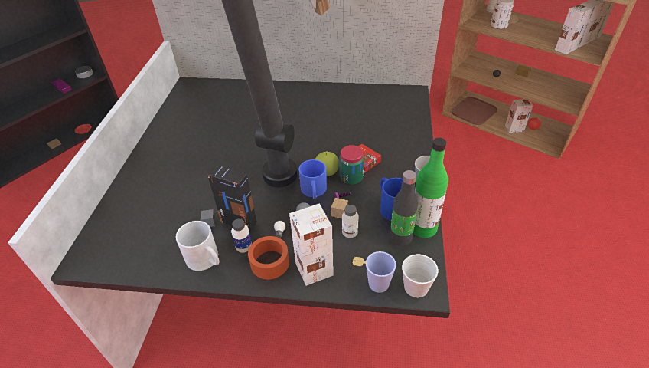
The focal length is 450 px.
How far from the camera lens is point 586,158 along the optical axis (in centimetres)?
230.1

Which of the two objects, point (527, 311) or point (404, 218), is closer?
point (404, 218)

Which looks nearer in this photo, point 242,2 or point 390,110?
point 242,2

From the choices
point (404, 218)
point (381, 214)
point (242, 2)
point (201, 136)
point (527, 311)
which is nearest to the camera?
point (242, 2)

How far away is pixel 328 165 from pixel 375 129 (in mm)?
297

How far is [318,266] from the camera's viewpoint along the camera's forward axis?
107.4cm

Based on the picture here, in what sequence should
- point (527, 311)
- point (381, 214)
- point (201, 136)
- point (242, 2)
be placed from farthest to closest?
point (527, 311)
point (201, 136)
point (381, 214)
point (242, 2)

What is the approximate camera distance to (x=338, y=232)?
4.018ft

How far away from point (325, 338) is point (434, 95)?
5.603ft

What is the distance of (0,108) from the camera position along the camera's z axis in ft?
7.429

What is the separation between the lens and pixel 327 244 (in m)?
1.031

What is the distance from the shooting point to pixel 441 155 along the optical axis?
40.60 inches

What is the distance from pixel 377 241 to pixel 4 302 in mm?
1583

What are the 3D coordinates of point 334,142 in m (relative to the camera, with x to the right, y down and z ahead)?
(0.032, -0.141, 1.505)

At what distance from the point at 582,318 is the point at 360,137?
42.49 inches

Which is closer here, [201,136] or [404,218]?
[404,218]

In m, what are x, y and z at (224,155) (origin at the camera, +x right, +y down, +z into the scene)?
(-0.330, -0.095, 1.473)

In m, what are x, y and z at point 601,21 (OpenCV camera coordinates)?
(1.263, -0.737, 2.031)

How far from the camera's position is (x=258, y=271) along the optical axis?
3.643 ft

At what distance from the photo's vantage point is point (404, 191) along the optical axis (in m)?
1.068

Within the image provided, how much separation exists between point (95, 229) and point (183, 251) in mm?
340

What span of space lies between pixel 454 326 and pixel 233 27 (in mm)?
1308

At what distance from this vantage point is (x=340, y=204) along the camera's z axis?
1248 millimetres
